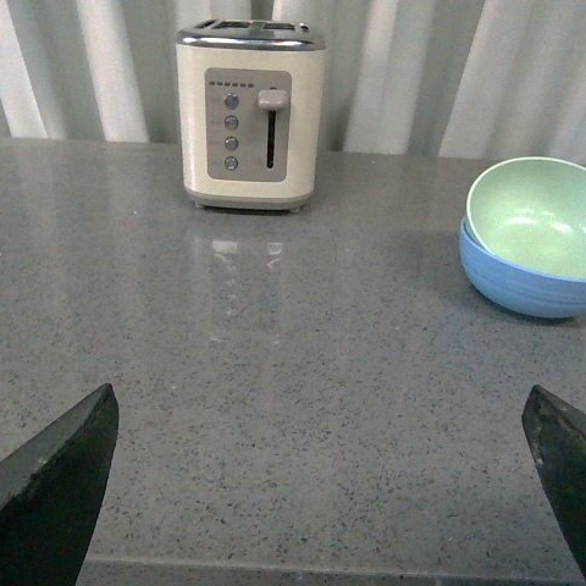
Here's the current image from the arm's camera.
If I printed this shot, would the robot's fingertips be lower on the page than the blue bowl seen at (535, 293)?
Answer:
Yes.
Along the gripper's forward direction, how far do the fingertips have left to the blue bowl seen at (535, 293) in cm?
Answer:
23.8 cm or so.
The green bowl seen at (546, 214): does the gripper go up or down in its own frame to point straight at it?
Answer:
It's down in the gripper's frame.
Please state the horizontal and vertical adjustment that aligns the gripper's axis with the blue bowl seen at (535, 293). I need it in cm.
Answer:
It's 18.9 cm to the right and 10.7 cm down.
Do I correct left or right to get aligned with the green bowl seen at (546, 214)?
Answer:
Hmm, right.
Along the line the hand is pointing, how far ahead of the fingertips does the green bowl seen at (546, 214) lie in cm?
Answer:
34.8 cm forward.
